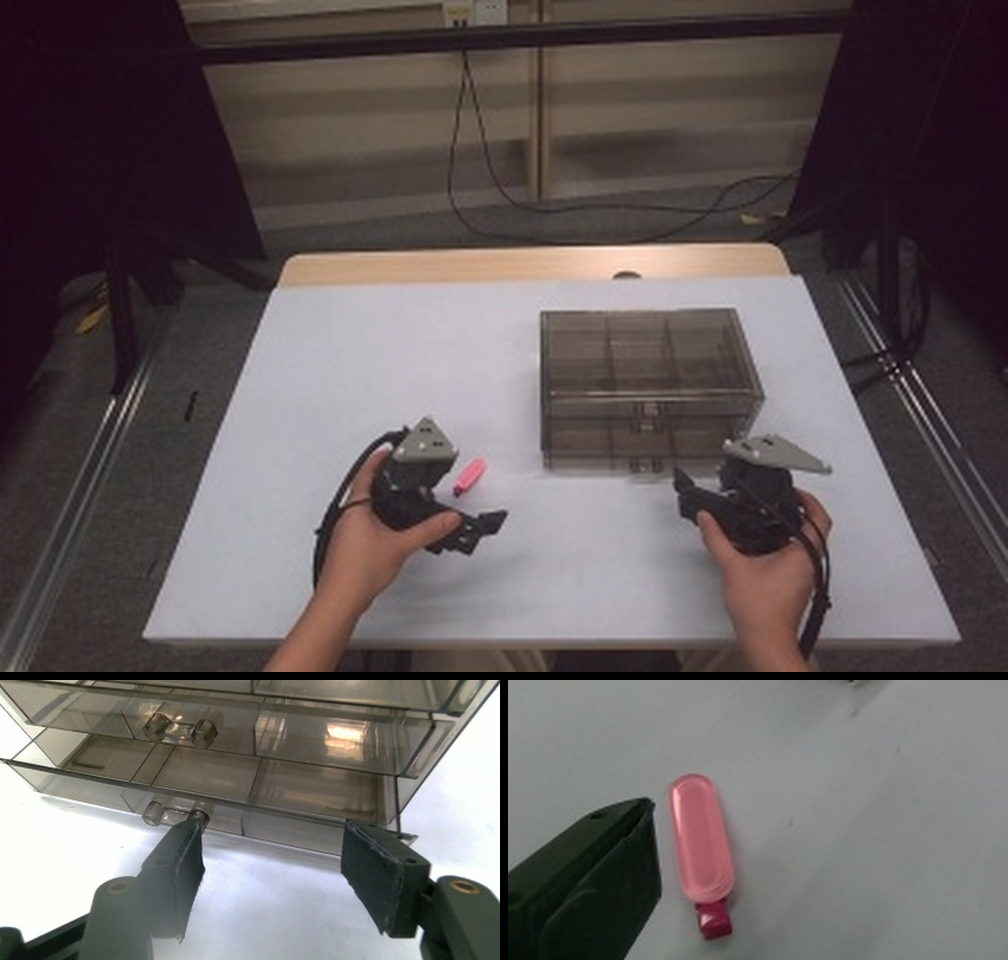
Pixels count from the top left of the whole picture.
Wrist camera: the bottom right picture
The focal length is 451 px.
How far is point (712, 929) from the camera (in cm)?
12.4
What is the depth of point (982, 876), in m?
0.150
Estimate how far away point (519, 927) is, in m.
0.055
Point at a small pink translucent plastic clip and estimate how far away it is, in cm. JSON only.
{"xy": [699, 849], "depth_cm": 13.3}
